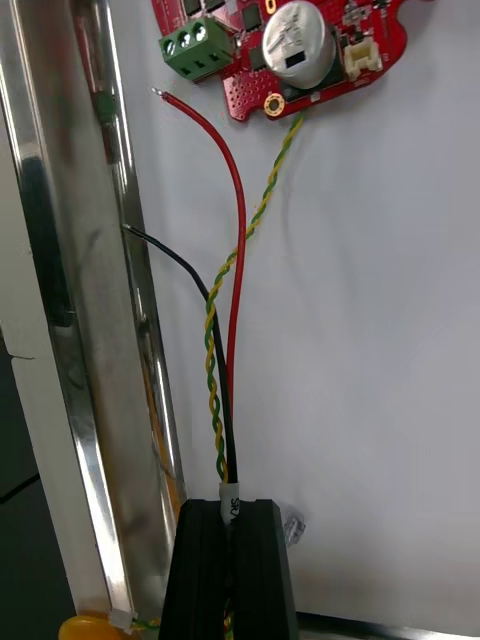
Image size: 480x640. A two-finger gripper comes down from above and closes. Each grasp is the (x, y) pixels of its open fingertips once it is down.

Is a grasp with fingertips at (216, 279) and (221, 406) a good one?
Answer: Yes

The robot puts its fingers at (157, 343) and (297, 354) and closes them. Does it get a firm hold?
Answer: Yes

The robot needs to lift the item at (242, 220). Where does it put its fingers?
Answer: [[156, 327], [299, 351]]

